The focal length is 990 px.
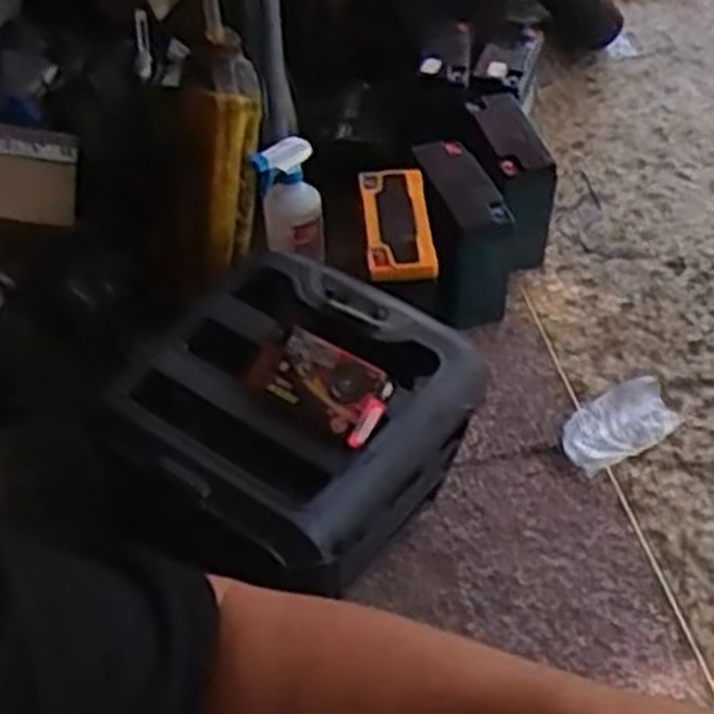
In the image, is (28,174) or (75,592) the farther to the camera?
(28,174)

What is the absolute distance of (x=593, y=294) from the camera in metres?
1.268

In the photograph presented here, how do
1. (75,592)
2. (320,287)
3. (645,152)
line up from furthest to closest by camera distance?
(645,152)
(320,287)
(75,592)

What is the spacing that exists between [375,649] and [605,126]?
1.319 m

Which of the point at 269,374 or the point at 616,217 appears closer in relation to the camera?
the point at 269,374

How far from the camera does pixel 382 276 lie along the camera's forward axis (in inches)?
42.39

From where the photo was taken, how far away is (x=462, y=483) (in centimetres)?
107.8

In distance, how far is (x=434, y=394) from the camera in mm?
946

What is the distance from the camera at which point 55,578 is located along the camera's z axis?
0.317 metres

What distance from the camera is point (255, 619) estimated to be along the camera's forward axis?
1.141 feet

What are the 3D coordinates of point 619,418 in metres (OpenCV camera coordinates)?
(0.297, 0.069, 1.110)

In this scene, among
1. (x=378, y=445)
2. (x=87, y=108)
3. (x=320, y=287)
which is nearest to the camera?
(x=378, y=445)

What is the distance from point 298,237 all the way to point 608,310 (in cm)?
40.4

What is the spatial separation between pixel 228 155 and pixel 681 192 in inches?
27.14

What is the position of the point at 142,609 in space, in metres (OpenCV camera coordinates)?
(-0.072, 0.085, 0.340)

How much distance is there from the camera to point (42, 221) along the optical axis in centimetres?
126.0

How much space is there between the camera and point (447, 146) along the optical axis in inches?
47.55

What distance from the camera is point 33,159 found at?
1233mm

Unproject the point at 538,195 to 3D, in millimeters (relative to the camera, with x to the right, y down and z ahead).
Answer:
(217, -194, 1170)

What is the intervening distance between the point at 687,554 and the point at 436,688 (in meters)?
0.777

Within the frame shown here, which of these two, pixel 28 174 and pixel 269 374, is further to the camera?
pixel 28 174

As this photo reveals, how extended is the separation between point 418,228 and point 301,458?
1.118 feet

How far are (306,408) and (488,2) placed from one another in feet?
2.858
